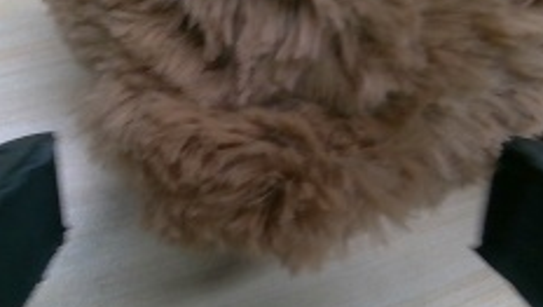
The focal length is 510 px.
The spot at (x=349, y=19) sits 9.0cm from the camera.
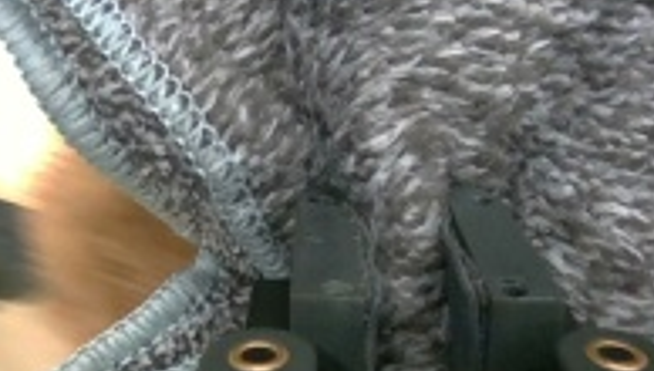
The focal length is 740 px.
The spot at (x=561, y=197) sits 11.6cm from the camera.
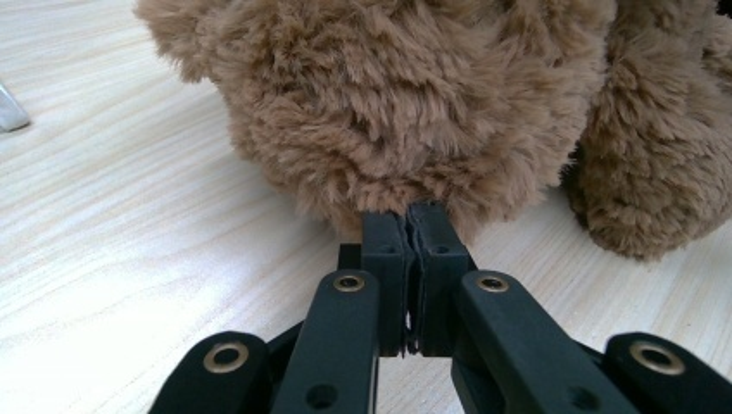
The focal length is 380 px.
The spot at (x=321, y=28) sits 10.0cm from the camera.
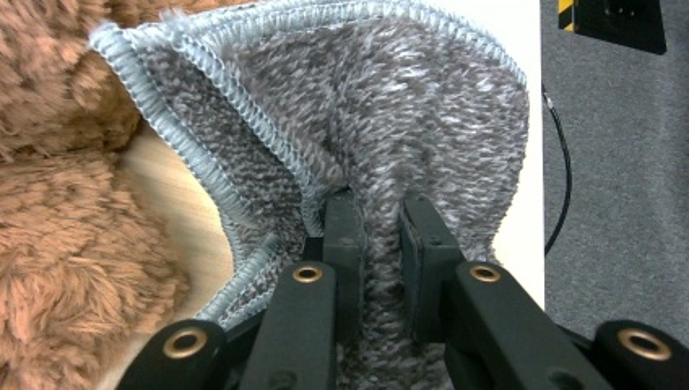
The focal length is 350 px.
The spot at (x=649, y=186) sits 101.7cm from the camera.
